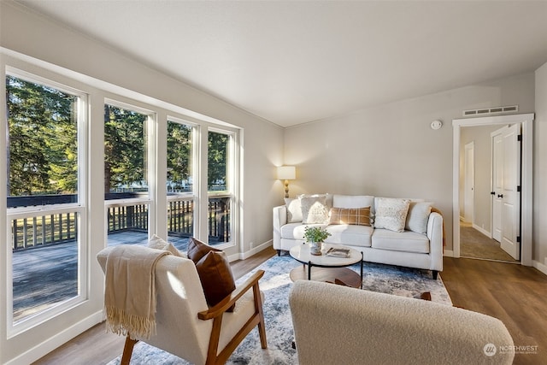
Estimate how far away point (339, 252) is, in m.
2.779
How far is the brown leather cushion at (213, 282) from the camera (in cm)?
147.1
